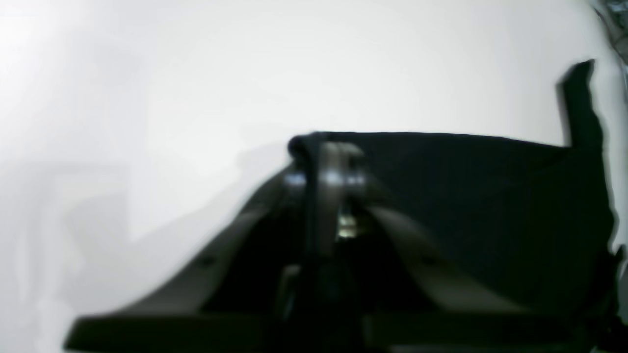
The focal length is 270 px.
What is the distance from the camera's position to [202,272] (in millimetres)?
60

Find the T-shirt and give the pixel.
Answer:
(490, 206)
